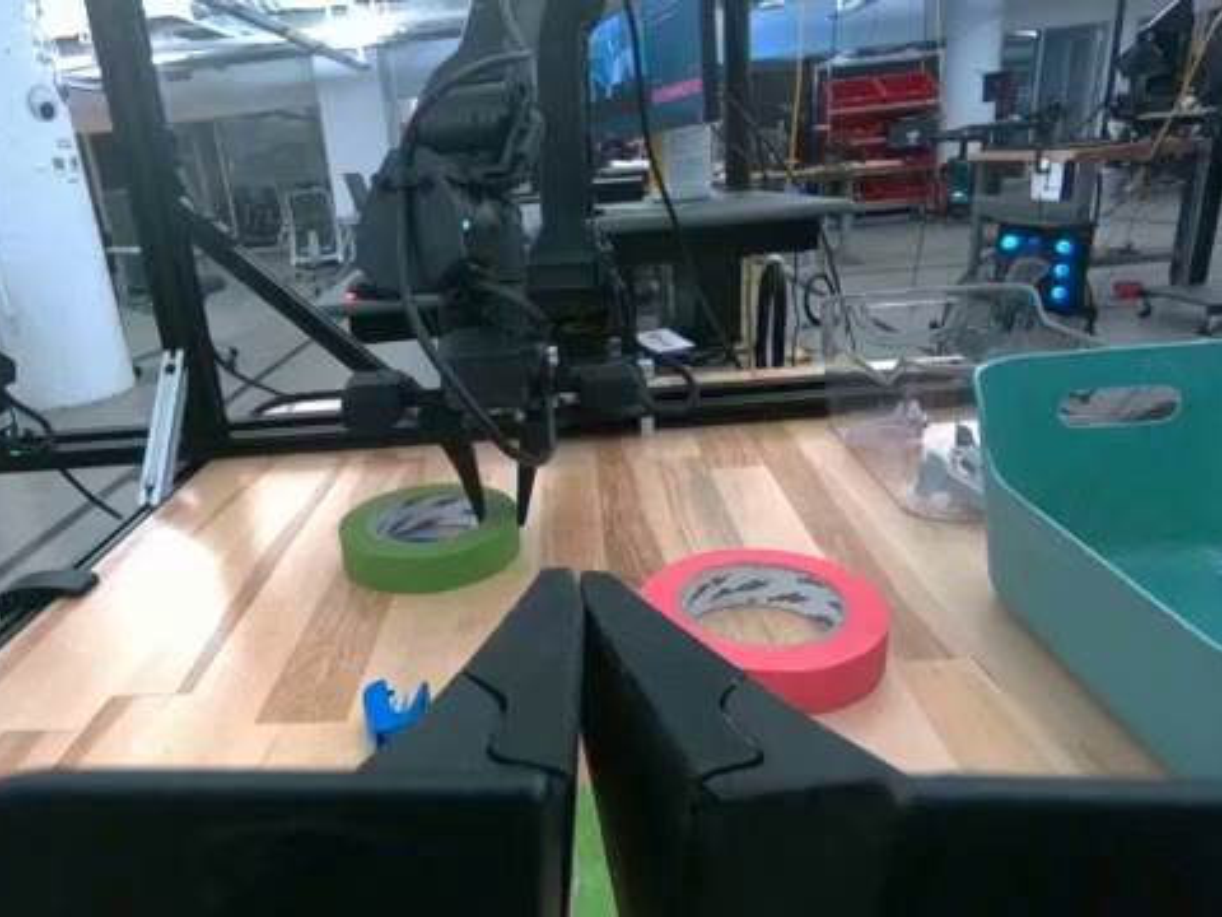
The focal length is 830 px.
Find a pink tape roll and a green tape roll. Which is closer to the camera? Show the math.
Pink tape roll: pixel (823, 673), depth ≈ 35.9 cm
Green tape roll: pixel (400, 559), depth ≈ 50.5 cm
Comparison: 35.9 < 50.5
Closer to the camera: pink tape roll
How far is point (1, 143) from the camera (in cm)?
351.9
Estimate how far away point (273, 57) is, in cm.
447.9
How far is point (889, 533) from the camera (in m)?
0.519
